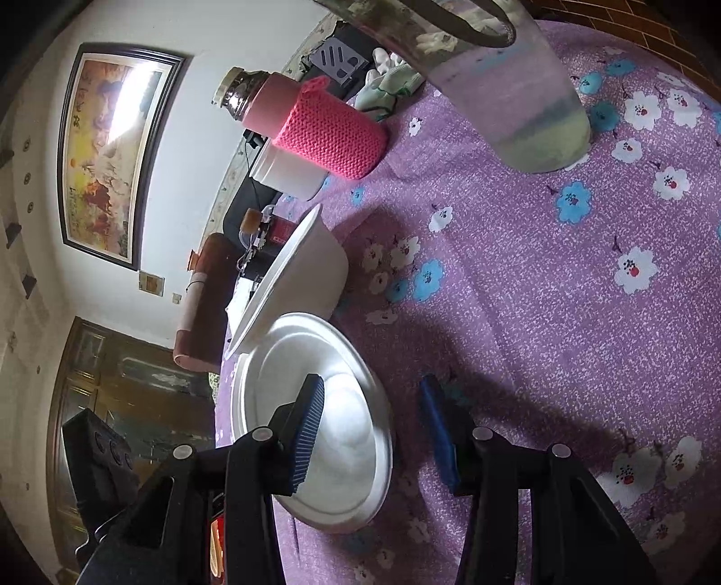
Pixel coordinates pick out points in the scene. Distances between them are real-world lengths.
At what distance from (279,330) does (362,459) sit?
0.313 ft

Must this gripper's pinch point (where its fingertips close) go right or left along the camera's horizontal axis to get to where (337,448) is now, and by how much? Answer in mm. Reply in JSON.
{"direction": "left", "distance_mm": 22}

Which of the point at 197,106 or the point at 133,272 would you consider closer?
the point at 197,106

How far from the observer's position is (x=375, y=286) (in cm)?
20.2

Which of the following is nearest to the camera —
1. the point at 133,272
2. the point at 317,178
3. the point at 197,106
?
the point at 317,178

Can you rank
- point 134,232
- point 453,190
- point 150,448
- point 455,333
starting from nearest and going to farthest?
1. point 455,333
2. point 453,190
3. point 134,232
4. point 150,448

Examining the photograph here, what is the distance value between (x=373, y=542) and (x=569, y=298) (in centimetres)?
17.4

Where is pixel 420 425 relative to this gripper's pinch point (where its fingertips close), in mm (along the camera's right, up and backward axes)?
(27, -25, -6)

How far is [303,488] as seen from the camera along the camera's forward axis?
0.154 meters

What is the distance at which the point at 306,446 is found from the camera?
0.282ft

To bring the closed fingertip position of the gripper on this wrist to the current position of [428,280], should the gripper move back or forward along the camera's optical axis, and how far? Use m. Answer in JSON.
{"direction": "forward", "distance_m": 0.032}

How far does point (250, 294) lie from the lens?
54.6 cm

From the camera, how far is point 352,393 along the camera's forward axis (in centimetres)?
17.3

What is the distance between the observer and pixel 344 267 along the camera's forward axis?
0.686ft

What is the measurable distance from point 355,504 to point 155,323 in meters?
3.497

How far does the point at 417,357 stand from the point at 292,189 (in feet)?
1.117

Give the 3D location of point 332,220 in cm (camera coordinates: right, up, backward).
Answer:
(-3.8, 9.8, -29.3)

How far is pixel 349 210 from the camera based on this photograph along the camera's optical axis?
268 mm

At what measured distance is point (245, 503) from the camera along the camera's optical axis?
4.9cm

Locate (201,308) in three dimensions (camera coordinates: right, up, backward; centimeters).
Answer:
(-98.7, 1.1, -144.3)

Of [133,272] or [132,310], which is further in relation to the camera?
[132,310]

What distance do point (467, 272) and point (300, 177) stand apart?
324 millimetres

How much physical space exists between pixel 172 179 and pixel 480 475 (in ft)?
6.829

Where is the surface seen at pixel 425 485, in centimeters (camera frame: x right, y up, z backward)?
(3.0, -9.0, -11.9)

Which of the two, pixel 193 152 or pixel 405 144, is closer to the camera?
pixel 405 144

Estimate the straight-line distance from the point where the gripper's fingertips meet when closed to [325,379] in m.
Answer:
0.068

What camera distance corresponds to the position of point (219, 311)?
151.8 cm
